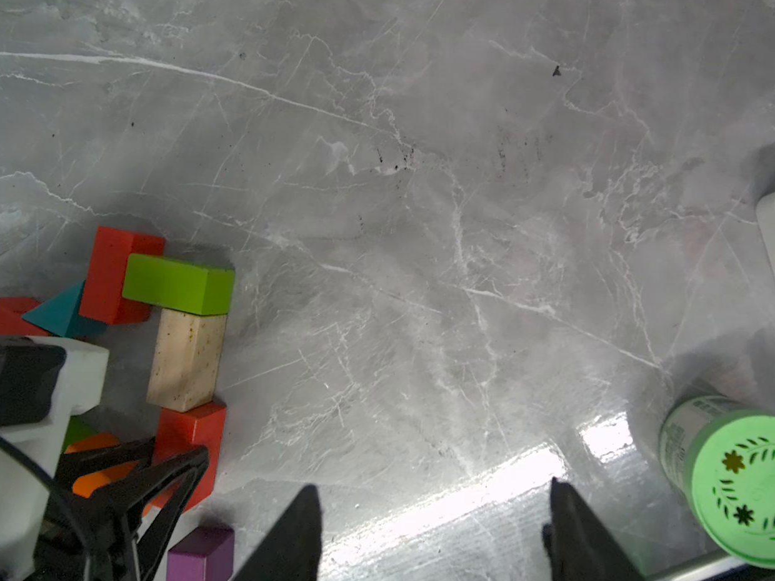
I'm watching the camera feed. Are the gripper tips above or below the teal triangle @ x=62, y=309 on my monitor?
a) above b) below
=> b
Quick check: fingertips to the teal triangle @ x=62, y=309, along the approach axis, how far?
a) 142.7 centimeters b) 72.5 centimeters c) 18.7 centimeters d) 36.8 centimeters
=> c
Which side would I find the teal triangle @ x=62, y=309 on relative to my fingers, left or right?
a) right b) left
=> b
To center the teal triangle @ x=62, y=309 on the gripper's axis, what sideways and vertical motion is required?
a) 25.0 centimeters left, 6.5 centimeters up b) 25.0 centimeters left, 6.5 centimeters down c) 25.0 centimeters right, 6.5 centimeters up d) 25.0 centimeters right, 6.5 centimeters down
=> b
